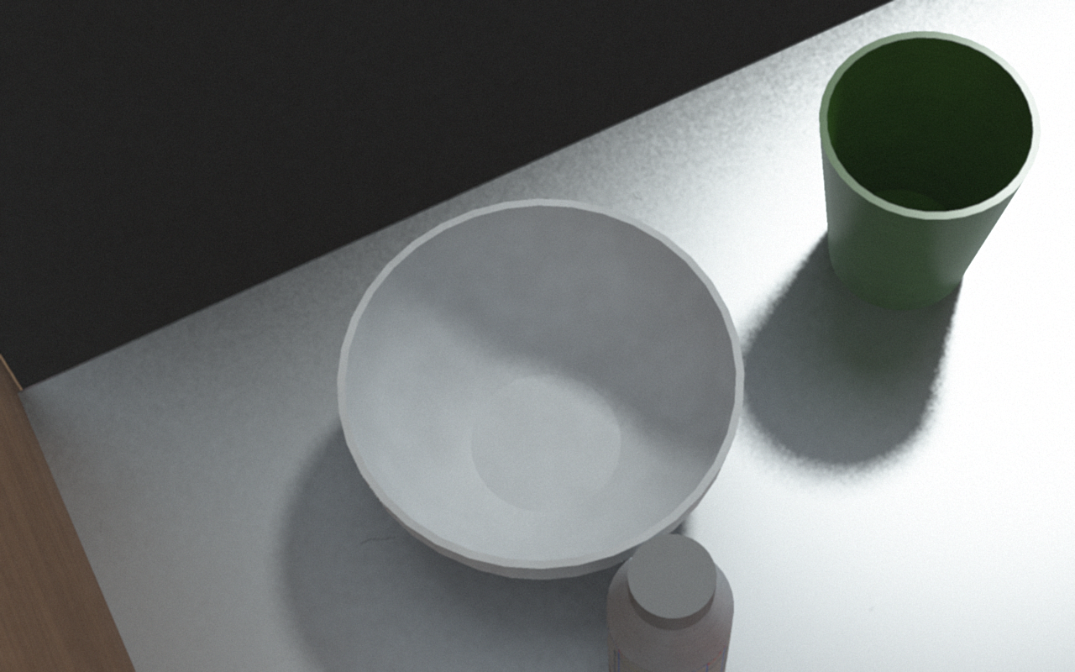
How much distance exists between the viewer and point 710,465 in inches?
30.38

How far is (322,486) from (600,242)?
0.484 feet

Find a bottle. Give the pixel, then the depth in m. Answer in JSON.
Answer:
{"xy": [669, 610], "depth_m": 0.694}

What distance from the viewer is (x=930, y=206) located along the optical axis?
866 millimetres

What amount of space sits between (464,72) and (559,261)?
320mm

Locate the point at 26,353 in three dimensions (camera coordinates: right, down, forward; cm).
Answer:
(-28.4, 1.0, 115.1)

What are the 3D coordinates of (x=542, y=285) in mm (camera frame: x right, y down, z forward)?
(2, -20, 833)

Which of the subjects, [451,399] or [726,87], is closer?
[451,399]

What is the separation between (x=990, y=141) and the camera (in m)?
0.814

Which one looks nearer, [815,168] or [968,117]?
[968,117]

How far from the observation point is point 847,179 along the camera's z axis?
30.12 inches

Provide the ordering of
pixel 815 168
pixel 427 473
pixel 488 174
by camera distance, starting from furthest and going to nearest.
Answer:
pixel 488 174
pixel 815 168
pixel 427 473

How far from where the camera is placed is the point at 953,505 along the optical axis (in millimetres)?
812

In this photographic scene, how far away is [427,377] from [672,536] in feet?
0.523

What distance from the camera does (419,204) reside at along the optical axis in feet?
3.991

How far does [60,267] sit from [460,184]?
0.246 metres

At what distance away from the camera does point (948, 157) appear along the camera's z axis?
0.843 metres

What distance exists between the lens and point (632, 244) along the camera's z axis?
807 millimetres
